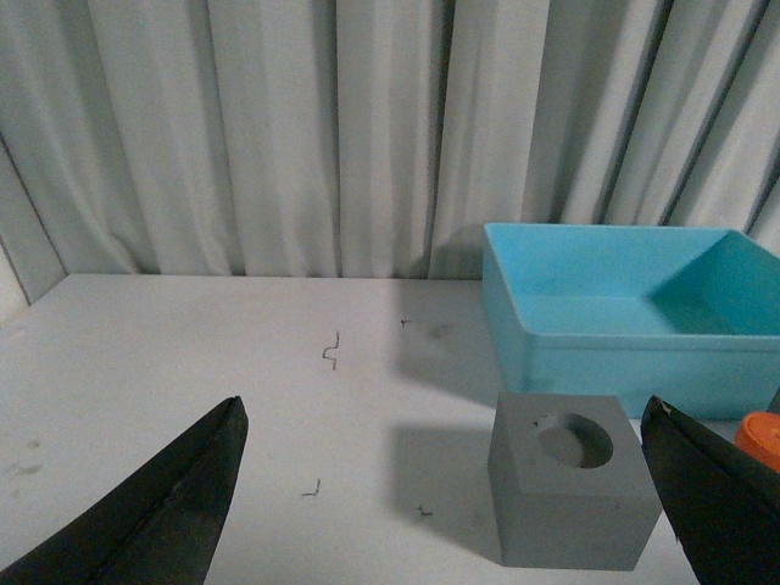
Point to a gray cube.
(572, 494)
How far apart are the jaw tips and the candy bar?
I can't tell, because I don't see any candy bar.
